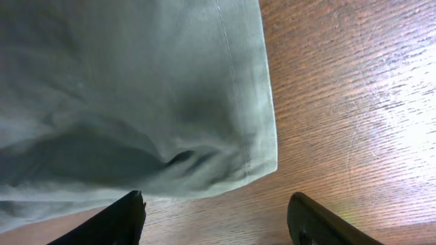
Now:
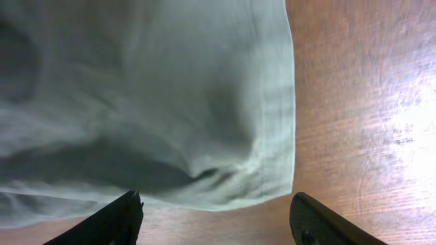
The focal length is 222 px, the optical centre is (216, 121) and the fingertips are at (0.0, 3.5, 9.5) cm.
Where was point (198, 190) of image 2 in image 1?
[173, 176]
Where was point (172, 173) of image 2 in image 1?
[142, 159]
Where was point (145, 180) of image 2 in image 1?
[115, 170]
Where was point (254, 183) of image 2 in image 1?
[235, 163]
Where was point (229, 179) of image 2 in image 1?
[206, 161]
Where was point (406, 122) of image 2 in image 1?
[393, 83]
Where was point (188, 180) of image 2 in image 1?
[160, 166]
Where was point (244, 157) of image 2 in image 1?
[219, 139]
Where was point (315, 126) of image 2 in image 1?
[294, 98]
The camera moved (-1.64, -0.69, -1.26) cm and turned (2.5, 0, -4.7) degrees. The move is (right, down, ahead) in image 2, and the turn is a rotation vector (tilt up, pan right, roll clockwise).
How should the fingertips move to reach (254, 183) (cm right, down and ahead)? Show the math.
In image 1: (235, 163)
Lens distortion: small
Without the rotation = (235, 163) rotated by (-2.5, 0, 4.7) degrees = (231, 175)
Shift in x = 231 − 254 = -23 px
Pixels from centre = 231 − 216 = 15 px
Depth = (focal length × move right − pixels from centre × move ahead) / shift = (222 × (-1.64) − 15 × (-1.26)) / (-23) = (-364.08 − (-18.9)) / (-23) = -345.18 / (-23) = 15.0 cm
Right of the camera = (x − centre x) × depth / focal length = (254 − 216) × 15.0 / 222 = 2.6 cm
Down from the camera = (y − centre y) × depth / focal length = (183 − 121) × 15.0 / 222 = 4.2 cm
Offset = (right, down, depth) − fingertips = (2.6, 4.2, 15.0) − (0.0, 3.5, 9.5) = (2.6, 0.7, 5.5) cm
Between the fingers? no
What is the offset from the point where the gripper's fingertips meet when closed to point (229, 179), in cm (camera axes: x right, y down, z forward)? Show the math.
In image 1: (206, 161)
Lens distortion: small
Without the rotation = (206, 161) rotated by (-2.5, 0, 4.7) degrees = (202, 170)
Shift in x = 202 − 229 = -27 px
Pixels from centre = 202 − 216 = -14 px
Depth = (focal length × move right − pixels from centre × move ahead) / shift = (222 × (-1.64) − (-14) × (-1.26)) / (-27) = (-364.08 − 17.64) / (-27) = -381.72 / (-27) = 14.1 cm
Right of the camera = (x − centre x) × depth / focal length = (229 − 216) × 14.1 / 222 = 0.8 cm
Down from the camera = (y − centre y) × depth / focal length = (179 − 121) × 14.1 / 222 = 3.7 cm
Offset = (right, down, depth) − fingertips = (0.8, 3.7, 14.1) − (0.0, 3.5, 9.5) = (0.8, 0.2, 4.6) cm
Between the fingers? no
